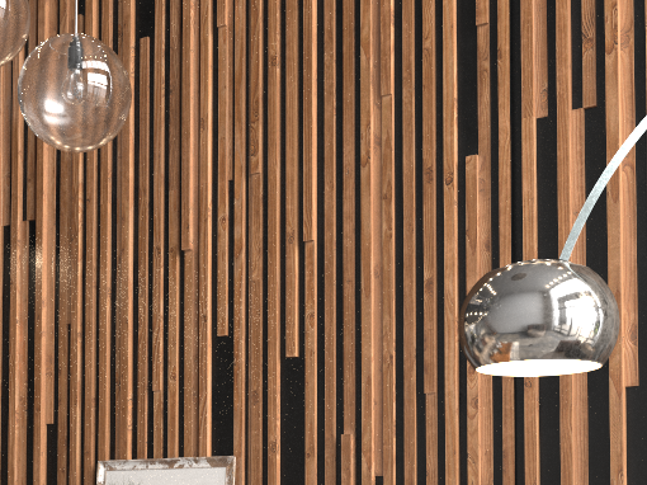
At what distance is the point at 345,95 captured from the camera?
15.1ft

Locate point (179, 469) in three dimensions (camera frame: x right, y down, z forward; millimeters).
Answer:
(-601, 937, 4573)

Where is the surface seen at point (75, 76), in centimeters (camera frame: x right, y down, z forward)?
(-50, -33, 232)

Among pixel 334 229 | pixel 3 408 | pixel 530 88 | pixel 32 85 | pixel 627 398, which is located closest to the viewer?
pixel 32 85

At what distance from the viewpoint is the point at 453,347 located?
13.5 ft

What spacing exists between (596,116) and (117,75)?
7.21 feet

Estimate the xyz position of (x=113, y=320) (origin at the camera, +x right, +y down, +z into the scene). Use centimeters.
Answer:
(-94, 34, 496)

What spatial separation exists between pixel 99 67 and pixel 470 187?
2.14 metres

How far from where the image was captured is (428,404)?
4.14 meters

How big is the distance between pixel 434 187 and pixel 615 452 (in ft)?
3.96

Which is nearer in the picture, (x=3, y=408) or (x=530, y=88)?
(x=530, y=88)

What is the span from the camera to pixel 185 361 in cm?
470

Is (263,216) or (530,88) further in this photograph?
(263,216)

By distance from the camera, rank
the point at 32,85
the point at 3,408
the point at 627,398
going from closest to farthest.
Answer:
the point at 32,85 → the point at 627,398 → the point at 3,408

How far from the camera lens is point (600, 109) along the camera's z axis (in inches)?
161

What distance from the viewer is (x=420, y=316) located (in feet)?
13.9

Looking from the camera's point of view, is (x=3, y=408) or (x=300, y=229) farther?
(x=3, y=408)

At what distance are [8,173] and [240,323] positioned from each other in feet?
5.27

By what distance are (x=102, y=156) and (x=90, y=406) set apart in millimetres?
1134

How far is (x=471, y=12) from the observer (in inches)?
174

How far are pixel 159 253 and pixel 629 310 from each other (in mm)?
2028

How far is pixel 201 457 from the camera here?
4.53m

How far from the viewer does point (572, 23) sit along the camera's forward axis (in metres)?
4.22
